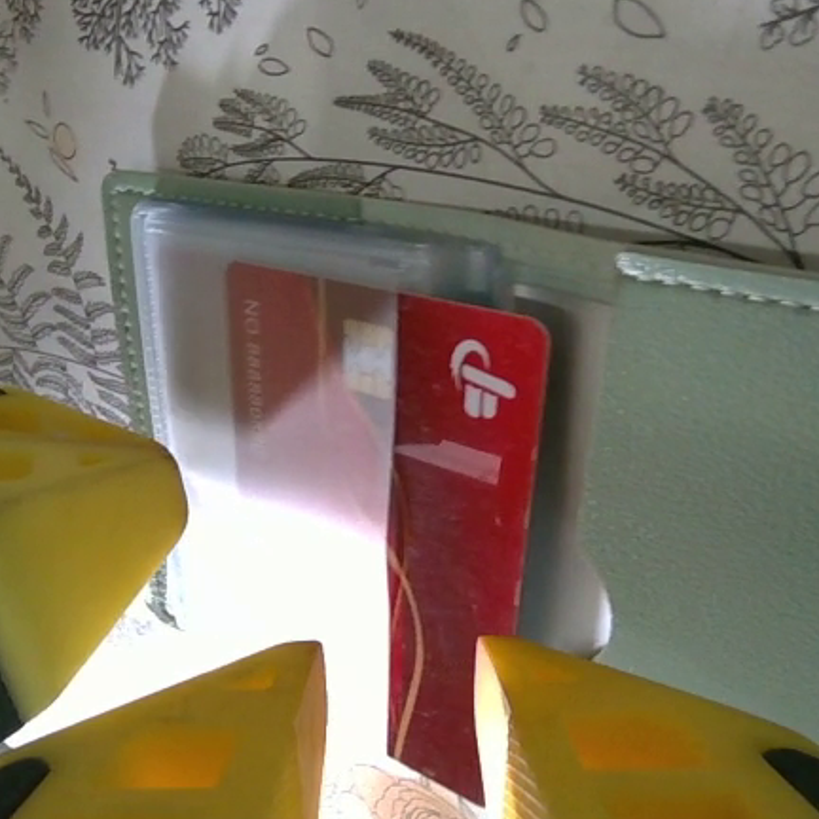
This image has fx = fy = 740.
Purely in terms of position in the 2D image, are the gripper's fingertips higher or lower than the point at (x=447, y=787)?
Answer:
higher
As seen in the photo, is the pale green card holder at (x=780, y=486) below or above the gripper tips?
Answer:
above
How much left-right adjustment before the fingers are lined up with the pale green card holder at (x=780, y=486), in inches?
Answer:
2 in to the right
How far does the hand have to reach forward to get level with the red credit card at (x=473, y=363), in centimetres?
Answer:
2 cm
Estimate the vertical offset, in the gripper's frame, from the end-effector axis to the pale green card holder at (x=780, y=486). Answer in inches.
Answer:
1 in up
